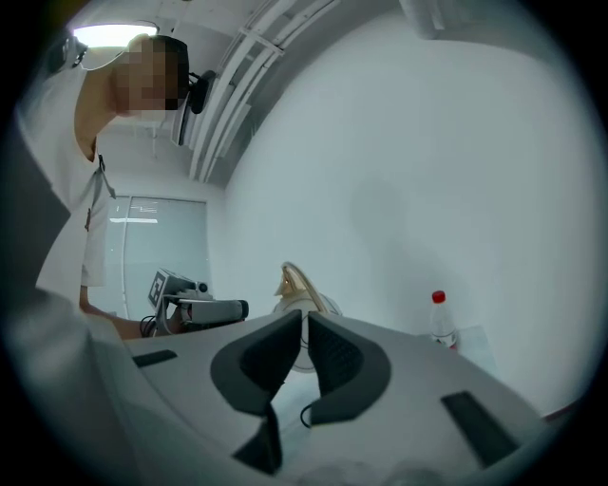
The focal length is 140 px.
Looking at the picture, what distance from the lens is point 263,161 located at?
1184 millimetres

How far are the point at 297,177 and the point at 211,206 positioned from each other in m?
1.789

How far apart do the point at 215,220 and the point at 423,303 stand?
7.878ft

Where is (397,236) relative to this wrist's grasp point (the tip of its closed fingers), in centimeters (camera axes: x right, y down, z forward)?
(35.3, -7.5, 37.6)

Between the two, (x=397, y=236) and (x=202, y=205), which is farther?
(x=202, y=205)

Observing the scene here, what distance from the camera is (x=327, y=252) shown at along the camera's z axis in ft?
2.320

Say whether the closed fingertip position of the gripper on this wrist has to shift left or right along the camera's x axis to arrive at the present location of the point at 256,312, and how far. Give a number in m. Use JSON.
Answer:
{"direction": "left", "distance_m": 0.471}

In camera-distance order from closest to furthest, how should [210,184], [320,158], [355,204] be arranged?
[355,204], [320,158], [210,184]

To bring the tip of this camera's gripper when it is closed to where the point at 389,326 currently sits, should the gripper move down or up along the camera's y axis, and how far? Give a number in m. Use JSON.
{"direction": "down", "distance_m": 0.286}

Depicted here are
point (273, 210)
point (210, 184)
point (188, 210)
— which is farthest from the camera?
point (210, 184)

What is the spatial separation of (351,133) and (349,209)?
395 millimetres

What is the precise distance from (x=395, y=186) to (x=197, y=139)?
2153 millimetres

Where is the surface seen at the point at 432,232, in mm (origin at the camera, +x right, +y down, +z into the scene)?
(436, -36, 394)

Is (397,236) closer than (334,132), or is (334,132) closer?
(397,236)

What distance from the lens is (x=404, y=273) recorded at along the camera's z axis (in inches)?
18.20

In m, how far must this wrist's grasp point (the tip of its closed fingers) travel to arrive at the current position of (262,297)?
1.204

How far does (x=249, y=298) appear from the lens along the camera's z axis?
4.506 feet

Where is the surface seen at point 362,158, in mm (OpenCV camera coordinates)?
(258, -376, 566)

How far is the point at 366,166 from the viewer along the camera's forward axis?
0.558 m

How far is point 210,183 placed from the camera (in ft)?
6.698

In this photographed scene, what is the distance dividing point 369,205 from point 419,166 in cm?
24.9

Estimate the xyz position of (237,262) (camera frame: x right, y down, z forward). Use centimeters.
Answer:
(-80.0, 23.5, 159.5)

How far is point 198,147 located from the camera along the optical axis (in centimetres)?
139.4

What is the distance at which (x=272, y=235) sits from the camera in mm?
1055

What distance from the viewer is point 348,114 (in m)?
0.591

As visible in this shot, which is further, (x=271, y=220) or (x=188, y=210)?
(x=188, y=210)

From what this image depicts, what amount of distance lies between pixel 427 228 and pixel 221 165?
297.9 cm
